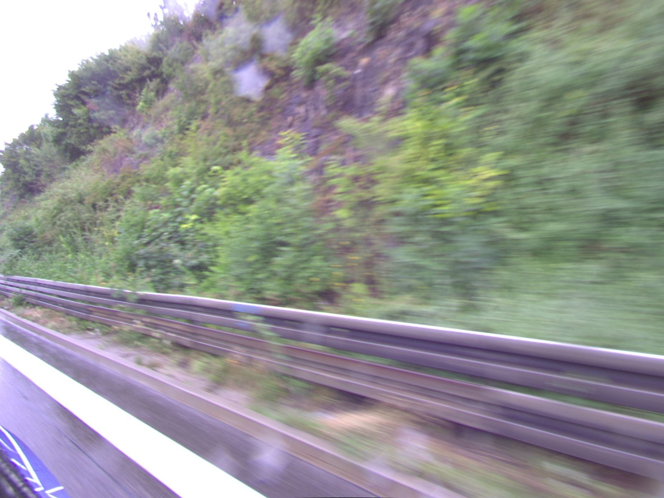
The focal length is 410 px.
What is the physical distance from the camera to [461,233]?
5104 mm

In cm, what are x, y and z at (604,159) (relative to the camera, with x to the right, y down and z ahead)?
(329, -105, 486)

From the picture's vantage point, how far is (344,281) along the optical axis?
674 centimetres

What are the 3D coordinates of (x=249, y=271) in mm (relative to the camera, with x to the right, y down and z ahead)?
(-1453, 389, 7426)

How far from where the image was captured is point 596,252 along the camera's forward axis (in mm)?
4556

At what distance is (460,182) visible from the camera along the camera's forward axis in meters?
5.67

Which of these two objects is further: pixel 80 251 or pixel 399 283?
pixel 80 251

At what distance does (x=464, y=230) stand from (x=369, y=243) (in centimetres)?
175

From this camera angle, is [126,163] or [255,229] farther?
[126,163]

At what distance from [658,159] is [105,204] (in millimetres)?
17536

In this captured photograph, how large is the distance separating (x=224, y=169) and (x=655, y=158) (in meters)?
9.88

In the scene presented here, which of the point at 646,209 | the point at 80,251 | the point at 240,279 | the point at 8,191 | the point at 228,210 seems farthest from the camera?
the point at 8,191

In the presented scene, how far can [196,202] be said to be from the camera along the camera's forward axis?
1183cm

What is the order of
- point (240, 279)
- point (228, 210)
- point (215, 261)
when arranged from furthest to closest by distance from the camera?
point (228, 210)
point (215, 261)
point (240, 279)

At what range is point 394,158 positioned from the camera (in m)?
7.30

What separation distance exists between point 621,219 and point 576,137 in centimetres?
137

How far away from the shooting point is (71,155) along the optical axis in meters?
39.1

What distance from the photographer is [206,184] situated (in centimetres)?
1203

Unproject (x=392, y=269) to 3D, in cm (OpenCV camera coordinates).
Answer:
(92, 30, 616)

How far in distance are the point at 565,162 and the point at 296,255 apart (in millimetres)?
4350

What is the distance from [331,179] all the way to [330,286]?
202 cm

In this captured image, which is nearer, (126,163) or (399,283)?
(399,283)

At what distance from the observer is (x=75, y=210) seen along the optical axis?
56.0 feet
